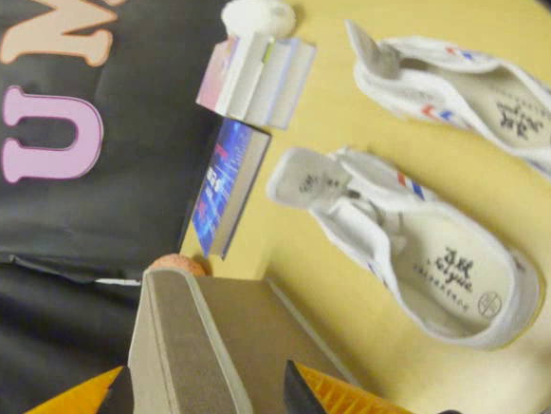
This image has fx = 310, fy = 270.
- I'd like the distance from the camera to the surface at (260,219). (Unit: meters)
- 0.485 m.
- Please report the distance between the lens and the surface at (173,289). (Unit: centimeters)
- About 29.5 cm from the camera.
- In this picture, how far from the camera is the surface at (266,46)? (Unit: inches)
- The surface at (266,46) sits about 16.5 in away.
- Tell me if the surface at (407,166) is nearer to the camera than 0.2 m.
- No
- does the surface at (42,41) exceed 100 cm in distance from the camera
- No
